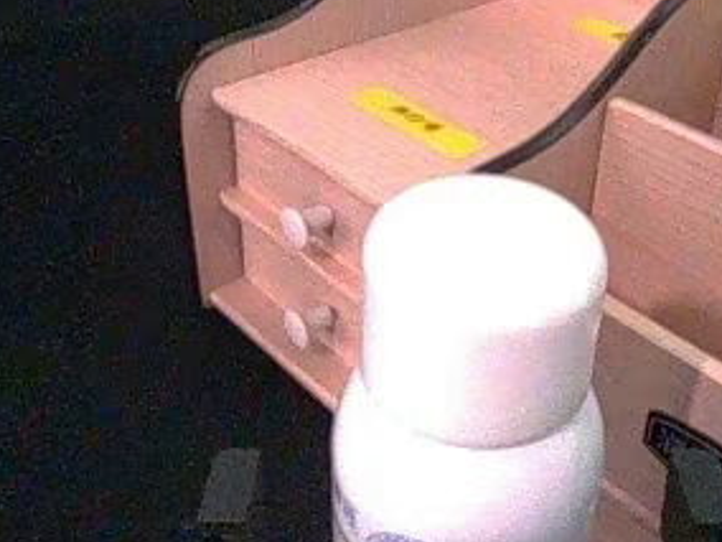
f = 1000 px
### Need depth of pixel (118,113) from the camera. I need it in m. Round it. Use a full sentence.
The range from the camera to pixel (118,113) is 0.48 meters.

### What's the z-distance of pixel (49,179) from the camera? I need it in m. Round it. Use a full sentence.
Along the camera's viewing axis, pixel (49,179) is 0.43 meters out.

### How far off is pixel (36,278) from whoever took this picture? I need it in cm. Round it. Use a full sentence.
Relative to the camera, pixel (36,278) sits at a depth of 37 centimeters.

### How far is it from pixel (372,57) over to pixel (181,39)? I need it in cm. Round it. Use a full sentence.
distance from pixel (372,57) to pixel (181,39) is roughly 25 centimeters

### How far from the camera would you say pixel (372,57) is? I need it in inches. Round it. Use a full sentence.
Along the camera's viewing axis, pixel (372,57) is 13 inches out.

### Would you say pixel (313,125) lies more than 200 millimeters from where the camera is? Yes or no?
Yes

